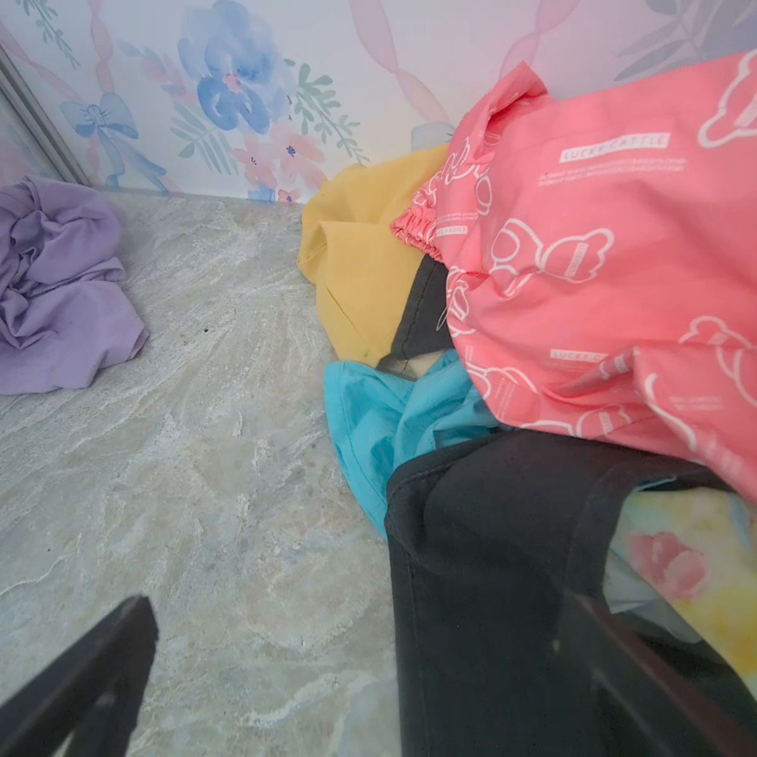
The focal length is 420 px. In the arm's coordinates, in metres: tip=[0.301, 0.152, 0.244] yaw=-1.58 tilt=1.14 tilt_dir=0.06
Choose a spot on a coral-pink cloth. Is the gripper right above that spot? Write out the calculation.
Coral-pink cloth: at (711, 240)
Spot straight below the gripper: (406, 691)
Offset right in the picture ≈ 0.140 m
Offset up in the picture ≈ 0.123 m
Picture right, in the arm's axes = (cos(yaw), sin(yaw)) = (cos(-1.58), sin(-1.58)) = (-0.009, -1.000)
Picture up, in the arm's axes = (-sin(yaw), cos(yaw)) = (1.000, -0.009)
Move = offset right × picture right + offset up × picture up = 0.140 × (-0.009, -1.000) + 0.123 × (1.000, -0.009) = (0.122, -0.141) m
Target = tip + move = (0.301, 0.152) + (0.122, -0.141) = (0.423, 0.011) m
Distance to move = √(0.122² + (-0.141)²) = 0.186 m
Lined up (within 0.02 m)? 0.186 ≥ 0.02, so no
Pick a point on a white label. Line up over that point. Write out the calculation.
White label: at (656, 140)
Spot straight below the gripper: (406, 691)
Offset right in the picture ≈ 0.123 m
Offset up in the picture ≈ 0.153 m
Picture right, in the arm's axes = (cos(yaw), sin(yaw)) = (cos(-1.58), sin(-1.58)) = (-0.009, -1.000)
Picture up, in the arm's axes = (-sin(yaw), cos(yaw)) = (1.000, -0.009)
Move = offset right × picture right + offset up × picture up = 0.123 × (-0.009, -1.000) + 0.153 × (1.000, -0.009) = (0.152, -0.124) m
Target = tip + move = (0.301, 0.152) + (0.152, -0.124) = (0.453, 0.028) m
Distance to move = √(0.152² + (-0.124)²) = 0.196 m
Already lined up (within 0.02 m)? 0.196 ≥ 0.02, so no
